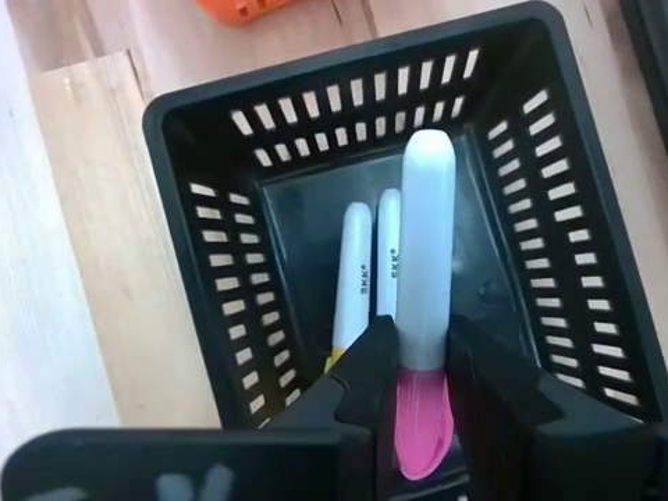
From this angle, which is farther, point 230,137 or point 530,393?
point 230,137

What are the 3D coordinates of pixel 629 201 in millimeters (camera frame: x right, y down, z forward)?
(113, -19, 162)

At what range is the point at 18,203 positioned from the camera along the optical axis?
0.176m

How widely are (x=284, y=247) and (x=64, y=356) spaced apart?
0.090 metres

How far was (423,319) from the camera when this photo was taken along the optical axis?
0.306 ft

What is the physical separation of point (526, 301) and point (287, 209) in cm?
9.4

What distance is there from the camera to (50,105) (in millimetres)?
177

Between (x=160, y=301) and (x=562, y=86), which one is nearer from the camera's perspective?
(x=562, y=86)

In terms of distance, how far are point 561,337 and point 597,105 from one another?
3.59 inches

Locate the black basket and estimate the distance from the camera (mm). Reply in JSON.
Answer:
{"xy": [583, 251], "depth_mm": 124}

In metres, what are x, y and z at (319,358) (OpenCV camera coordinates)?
(-0.005, 0.039, 0.164)

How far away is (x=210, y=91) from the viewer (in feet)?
0.390

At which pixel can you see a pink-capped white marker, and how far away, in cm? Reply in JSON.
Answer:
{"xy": [425, 238], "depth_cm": 8.8}

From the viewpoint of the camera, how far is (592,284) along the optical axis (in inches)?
4.88

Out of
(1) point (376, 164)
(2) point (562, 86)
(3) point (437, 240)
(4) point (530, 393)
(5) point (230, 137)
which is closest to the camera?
(4) point (530, 393)

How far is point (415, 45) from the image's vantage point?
0.117 metres

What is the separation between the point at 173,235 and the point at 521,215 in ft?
0.360

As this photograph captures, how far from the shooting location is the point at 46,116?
0.177 metres

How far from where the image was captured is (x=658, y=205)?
16.1 cm
